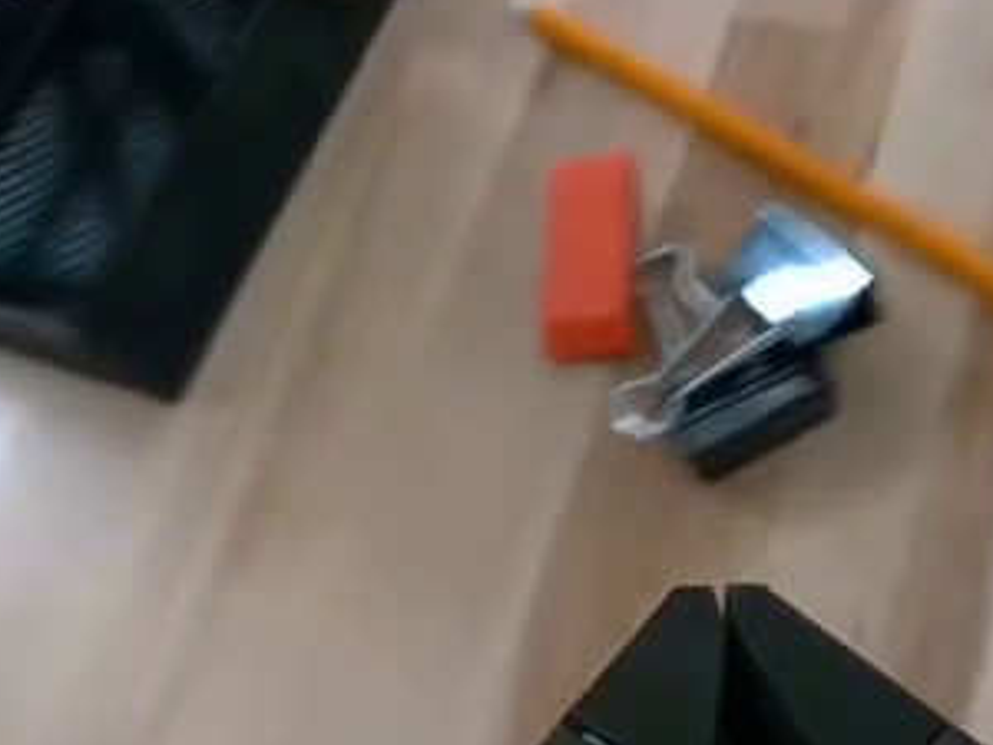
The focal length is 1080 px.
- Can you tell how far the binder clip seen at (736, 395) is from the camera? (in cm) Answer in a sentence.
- It's 21.3 centimetres away.
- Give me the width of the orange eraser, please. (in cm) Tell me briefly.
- Probably around 1.9 centimetres.
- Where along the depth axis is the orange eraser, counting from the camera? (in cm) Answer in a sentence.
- The camera is 22.8 centimetres from the orange eraser.
